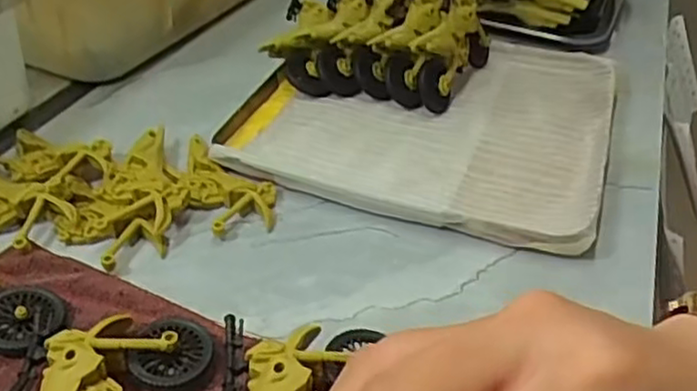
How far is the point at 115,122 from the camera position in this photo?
1.583 ft

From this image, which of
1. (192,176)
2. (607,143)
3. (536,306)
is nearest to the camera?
(536,306)

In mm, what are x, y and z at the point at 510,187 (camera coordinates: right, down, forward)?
(103, -5, 455)

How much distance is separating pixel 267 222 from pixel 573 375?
27.8 centimetres

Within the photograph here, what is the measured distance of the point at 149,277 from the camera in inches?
14.77

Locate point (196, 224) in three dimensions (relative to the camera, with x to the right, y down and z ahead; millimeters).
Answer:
(-87, 16, 409)

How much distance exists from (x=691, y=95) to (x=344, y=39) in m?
0.407

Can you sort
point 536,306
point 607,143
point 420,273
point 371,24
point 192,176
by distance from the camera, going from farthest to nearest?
point 371,24
point 607,143
point 192,176
point 420,273
point 536,306

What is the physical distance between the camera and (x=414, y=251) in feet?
1.327

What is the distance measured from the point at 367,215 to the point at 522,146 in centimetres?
13.5

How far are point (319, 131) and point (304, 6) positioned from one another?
0.128m

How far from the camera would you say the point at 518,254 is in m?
0.404

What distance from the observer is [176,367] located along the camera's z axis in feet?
1.034

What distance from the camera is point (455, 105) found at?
0.531 m

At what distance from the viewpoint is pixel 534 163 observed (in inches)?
18.81

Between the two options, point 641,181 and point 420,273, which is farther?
point 641,181

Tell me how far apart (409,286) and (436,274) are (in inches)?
0.74

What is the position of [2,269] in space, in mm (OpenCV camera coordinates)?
(-175, 37, 362)

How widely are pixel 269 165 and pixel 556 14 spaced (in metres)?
0.303

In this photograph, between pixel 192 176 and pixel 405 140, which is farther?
pixel 405 140

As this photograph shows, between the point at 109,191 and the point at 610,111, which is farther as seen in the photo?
the point at 610,111

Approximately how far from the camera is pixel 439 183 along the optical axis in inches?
17.74

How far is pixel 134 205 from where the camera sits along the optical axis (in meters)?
0.390
